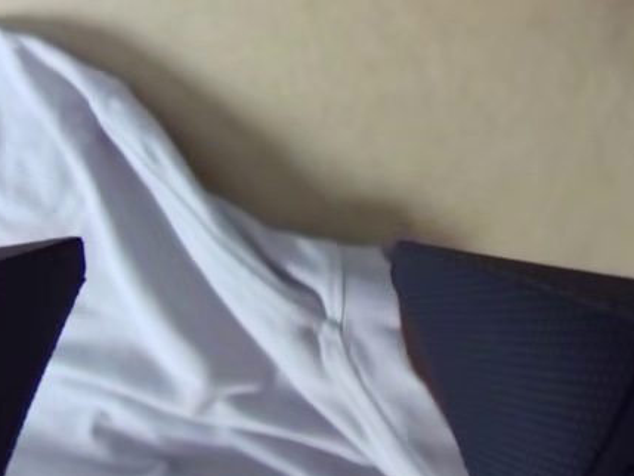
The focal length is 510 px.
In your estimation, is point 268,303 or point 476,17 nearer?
point 476,17

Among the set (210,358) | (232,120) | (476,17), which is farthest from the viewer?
(210,358)

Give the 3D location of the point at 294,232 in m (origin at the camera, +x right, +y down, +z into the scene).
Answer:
(-0.009, -0.002, 0.201)

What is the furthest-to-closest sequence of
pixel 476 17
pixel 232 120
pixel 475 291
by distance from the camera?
pixel 232 120 > pixel 476 17 > pixel 475 291

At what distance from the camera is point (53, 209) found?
213 millimetres

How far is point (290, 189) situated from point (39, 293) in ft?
0.412

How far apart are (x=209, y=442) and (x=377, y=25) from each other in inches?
8.04

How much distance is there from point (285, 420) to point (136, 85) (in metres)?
0.164

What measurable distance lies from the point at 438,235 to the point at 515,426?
12.2 centimetres

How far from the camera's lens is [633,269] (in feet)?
0.607

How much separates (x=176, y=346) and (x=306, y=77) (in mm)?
131

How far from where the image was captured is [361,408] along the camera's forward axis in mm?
216

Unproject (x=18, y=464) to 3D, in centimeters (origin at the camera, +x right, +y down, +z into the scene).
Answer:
(-18.0, 16.0, 26.5)

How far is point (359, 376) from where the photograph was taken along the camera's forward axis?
0.700 feet

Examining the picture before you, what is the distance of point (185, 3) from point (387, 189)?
4.33 inches

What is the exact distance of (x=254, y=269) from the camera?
0.203m

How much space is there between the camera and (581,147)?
0.176m

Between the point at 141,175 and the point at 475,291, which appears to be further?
the point at 141,175

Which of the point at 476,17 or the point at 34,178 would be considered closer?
the point at 476,17

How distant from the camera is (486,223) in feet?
0.621

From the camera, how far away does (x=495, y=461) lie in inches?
3.19

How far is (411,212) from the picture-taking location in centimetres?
19.2

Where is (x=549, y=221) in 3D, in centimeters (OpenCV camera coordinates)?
(9.1, -0.3, 18.6)
